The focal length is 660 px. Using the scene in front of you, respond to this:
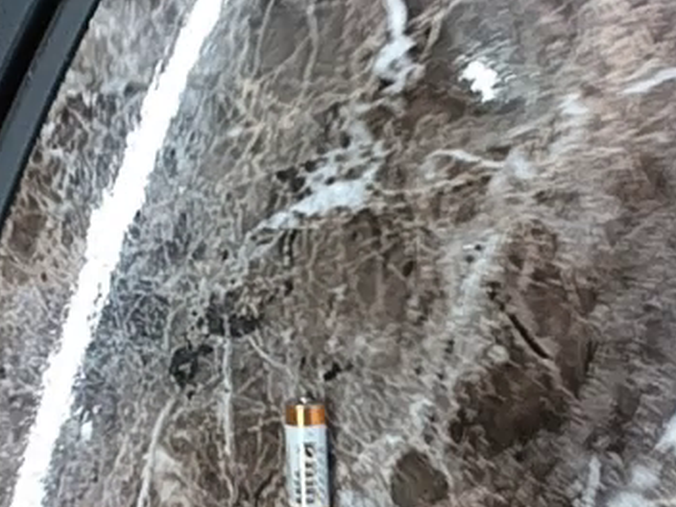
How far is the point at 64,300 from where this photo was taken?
0.17 metres

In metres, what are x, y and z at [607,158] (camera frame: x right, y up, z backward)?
(0.078, 0.027, -0.178)

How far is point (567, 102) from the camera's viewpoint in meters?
0.18

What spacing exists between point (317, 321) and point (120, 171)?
0.215 feet

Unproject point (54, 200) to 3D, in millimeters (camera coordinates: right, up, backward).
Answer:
(-76, 13, -166)

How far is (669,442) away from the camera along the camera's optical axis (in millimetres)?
173

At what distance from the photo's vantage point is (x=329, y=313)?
0.17 m

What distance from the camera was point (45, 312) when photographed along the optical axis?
0.539 feet

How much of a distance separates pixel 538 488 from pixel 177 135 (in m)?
0.14

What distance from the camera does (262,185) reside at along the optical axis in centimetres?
17.0

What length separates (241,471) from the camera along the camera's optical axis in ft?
0.54

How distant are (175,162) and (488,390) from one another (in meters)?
0.10

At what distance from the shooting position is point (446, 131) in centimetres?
17.5

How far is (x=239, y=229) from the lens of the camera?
169 millimetres

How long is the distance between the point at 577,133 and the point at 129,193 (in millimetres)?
125

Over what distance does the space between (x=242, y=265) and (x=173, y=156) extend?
34mm

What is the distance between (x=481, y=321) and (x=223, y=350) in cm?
6.8

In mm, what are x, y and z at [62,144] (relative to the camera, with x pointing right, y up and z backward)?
(-75, 29, -167)
